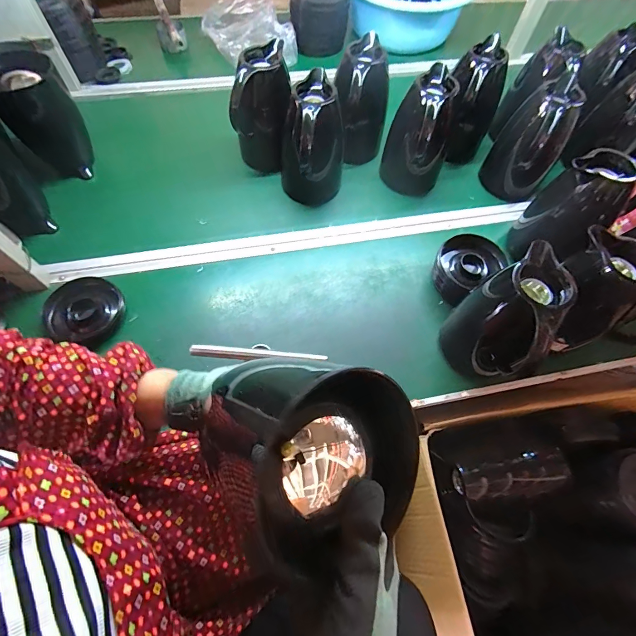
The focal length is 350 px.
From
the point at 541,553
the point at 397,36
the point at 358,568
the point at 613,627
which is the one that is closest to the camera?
the point at 358,568

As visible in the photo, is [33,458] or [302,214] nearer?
[33,458]

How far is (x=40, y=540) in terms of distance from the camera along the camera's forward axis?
0.713ft

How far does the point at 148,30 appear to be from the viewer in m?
0.941

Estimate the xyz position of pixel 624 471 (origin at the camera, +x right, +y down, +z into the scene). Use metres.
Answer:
(0.509, 0.255, 0.577)

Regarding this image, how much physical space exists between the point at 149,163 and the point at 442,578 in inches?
38.70

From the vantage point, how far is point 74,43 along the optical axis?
2.739 feet

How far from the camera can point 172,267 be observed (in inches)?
25.67

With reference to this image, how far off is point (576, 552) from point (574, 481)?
0.366ft

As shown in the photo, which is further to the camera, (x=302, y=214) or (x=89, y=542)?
(x=302, y=214)

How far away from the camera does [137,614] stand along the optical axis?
24.0 cm

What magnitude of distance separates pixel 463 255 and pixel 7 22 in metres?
1.040

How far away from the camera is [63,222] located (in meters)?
0.712

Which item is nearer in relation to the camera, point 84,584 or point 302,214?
point 84,584

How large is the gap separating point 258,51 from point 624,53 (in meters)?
0.747

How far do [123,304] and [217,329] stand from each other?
17.0cm

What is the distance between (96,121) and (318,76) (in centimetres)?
59.8

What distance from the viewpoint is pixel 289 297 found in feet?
2.081

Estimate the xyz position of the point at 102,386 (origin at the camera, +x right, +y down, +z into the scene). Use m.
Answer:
(-0.212, 0.068, 0.343)

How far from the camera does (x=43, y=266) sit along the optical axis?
627 millimetres

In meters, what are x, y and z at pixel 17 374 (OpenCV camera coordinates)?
(-0.285, 0.053, 0.329)

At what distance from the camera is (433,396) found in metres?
0.559

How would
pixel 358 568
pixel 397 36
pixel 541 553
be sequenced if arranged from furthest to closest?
pixel 397 36 > pixel 541 553 > pixel 358 568
